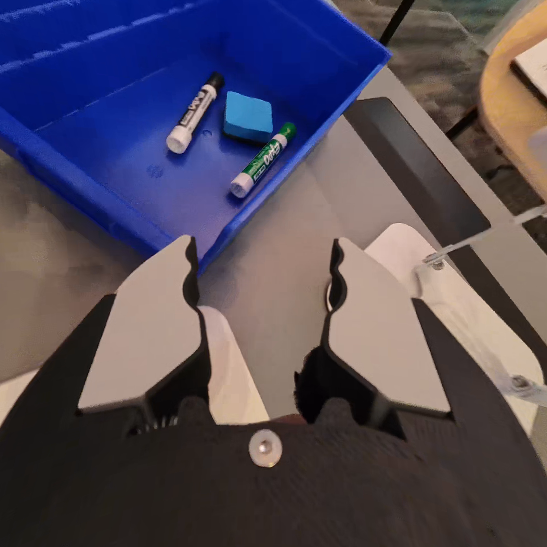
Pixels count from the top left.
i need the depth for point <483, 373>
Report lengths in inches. 2.8 in
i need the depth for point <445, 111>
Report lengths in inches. 82.4 in
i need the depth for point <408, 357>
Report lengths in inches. 2.9 in
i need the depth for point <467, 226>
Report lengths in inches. 14.6 in
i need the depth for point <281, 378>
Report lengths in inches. 8.6 in
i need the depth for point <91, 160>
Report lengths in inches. 9.0 in
